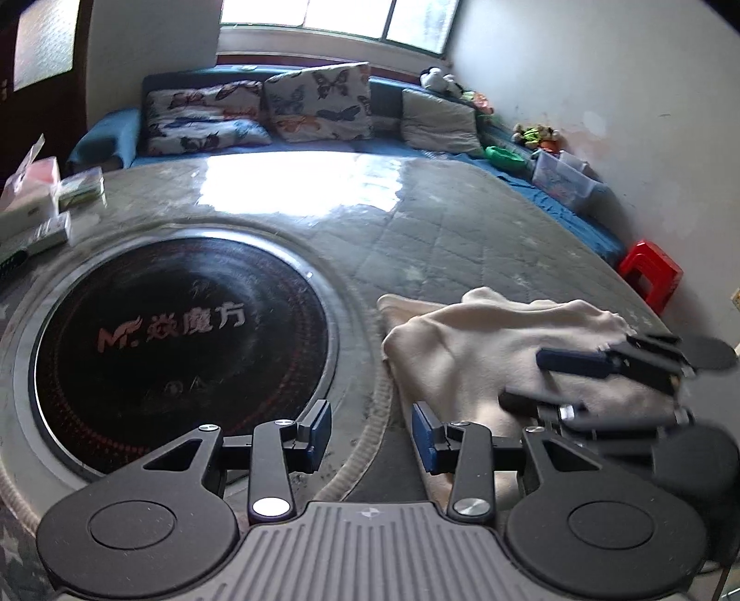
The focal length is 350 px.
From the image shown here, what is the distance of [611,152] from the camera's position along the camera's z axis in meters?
1.586

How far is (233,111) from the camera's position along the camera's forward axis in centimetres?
142.4

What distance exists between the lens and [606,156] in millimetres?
1629

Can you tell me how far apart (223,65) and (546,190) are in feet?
7.104

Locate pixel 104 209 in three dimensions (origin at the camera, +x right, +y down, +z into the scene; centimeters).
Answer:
(-31.5, -13.8, 29.6)

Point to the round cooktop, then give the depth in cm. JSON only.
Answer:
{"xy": [181, 342], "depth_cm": 20.9}

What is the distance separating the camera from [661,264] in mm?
1259

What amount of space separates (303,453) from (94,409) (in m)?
0.161

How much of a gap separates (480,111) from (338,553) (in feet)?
9.495

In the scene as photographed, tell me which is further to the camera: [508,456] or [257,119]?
[257,119]

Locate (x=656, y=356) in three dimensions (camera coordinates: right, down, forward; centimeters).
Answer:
(17.4, 1.9, 15.6)

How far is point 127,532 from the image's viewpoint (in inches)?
1.69

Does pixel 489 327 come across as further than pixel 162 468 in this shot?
Yes

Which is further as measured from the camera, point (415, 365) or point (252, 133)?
point (252, 133)

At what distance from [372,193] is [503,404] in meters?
0.335

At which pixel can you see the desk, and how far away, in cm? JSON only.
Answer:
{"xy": [463, 241], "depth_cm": 38.9}

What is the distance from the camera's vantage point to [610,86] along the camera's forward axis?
4.595 feet

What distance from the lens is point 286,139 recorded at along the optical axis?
5.136ft

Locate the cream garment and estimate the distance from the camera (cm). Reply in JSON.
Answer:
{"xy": [472, 352], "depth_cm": 22.1}

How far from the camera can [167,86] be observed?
1.233 m
